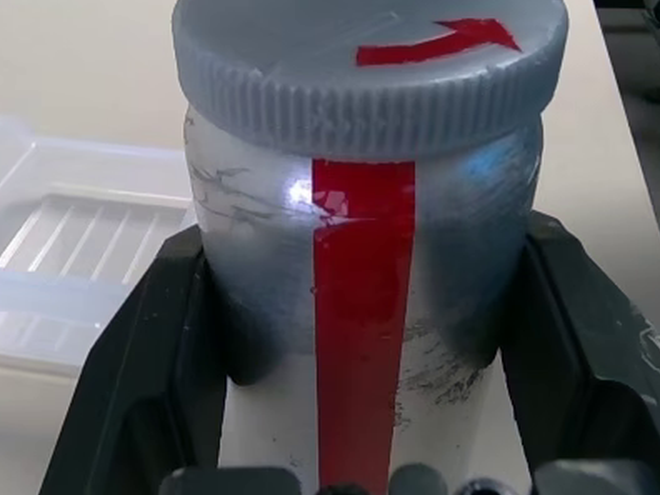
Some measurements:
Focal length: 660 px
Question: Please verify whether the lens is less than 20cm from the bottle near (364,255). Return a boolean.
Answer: true

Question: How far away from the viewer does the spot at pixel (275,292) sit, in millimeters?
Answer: 89mm

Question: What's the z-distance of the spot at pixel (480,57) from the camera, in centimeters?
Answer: 7.1cm

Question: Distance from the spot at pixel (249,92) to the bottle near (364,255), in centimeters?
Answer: 2.5cm

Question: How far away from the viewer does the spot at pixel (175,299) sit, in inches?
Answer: 3.7in

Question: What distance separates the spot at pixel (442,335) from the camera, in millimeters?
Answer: 93mm

